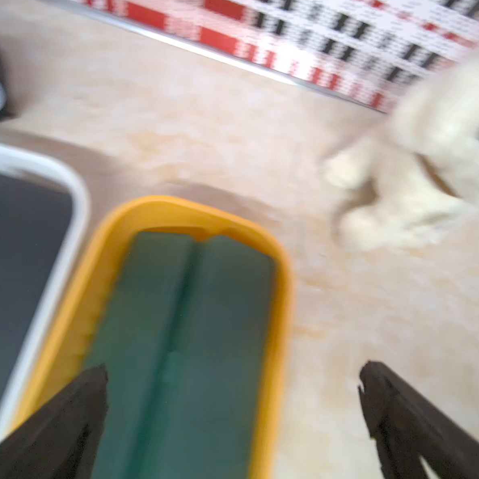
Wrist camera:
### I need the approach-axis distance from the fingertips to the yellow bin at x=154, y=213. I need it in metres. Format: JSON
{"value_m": 0.157}

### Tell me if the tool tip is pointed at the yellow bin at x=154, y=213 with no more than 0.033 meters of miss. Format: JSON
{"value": false}

